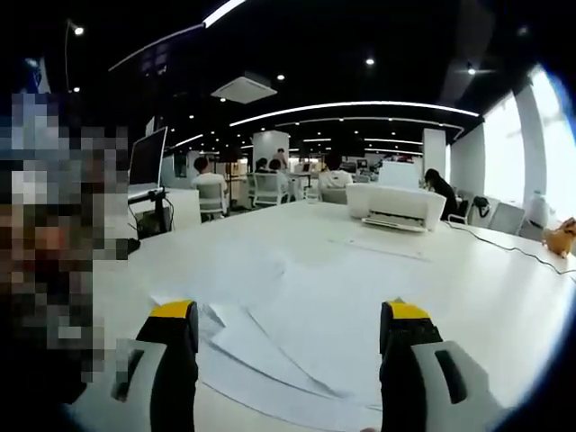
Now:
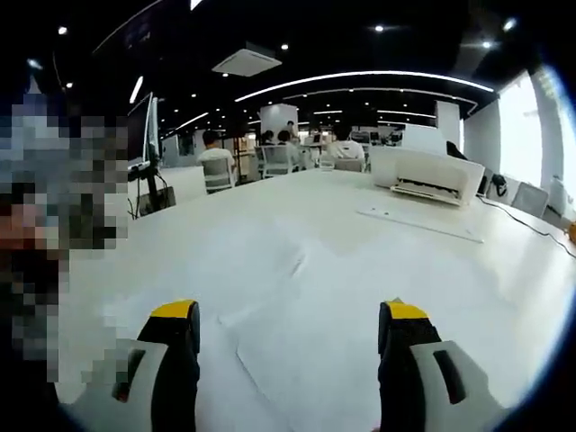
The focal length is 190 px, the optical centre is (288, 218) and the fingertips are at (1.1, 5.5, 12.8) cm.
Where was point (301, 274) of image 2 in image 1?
[284, 290]
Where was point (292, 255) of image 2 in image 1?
[277, 274]
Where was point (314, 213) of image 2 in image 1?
[297, 241]
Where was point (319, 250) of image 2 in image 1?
[300, 271]
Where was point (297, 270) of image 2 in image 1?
[280, 286]
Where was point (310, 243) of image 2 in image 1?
[291, 265]
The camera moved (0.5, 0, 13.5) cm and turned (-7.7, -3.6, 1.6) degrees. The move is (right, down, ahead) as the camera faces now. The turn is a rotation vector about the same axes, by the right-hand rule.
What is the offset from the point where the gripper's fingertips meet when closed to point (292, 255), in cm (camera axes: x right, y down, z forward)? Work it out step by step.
In image 1: (277, 274)
Lens distortion: too large to triangulate
Estimated depth ≈ 24.0 cm
Right of the camera = (x - centre x) × depth / focal length = (292 - 288) × 24.0 / 190 = 0.5 cm
Down from the camera = (y - centre y) × depth / focal length = (255 - 218) × 24.0 / 190 = 4.7 cm
Offset = (right, down, depth) - fingertips = (0.5, 4.7, 24.0) - (1.1, 5.5, 12.8) = (-0.6, -0.8, 11.2) cm
If I closed now, would that point be between the fingertips? no
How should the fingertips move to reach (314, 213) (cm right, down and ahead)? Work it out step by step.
In image 1: (297, 241)
Lens distortion: small
Corrected for the turn = (297, 241) rotated by (7.7, 3.6, -1.6) degrees = (309, 215)
Parallax in x = 309 - 314 = -5 px, too small to triangulate
Estimated depth ≈ 38.0 cm
Right of the camera = (x - centre x) × depth / focal length = (314 - 288) × 38.0 / 190 = 5.2 cm
Down from the camera = (y - centre y) × depth / focal length = (213 - 218) × 38.0 / 190 = -1.0 cm
Offset = (right, down, depth) - fingertips = (5.2, -1.0, 38.0) - (1.1, 5.5, 12.8) = (4.1, -6.5, 25.2) cm
If I closed now, would that point be between the fingertips? no
